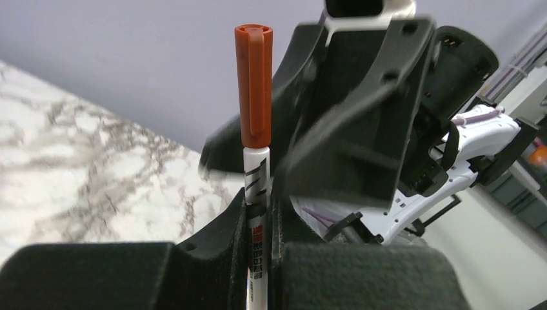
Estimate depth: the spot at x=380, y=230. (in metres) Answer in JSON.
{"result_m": 0.42}
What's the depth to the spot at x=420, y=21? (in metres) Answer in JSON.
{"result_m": 0.14}
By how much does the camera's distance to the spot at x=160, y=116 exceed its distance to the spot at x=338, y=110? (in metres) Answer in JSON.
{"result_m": 0.51}
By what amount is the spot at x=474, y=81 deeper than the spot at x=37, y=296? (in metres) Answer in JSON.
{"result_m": 0.18}
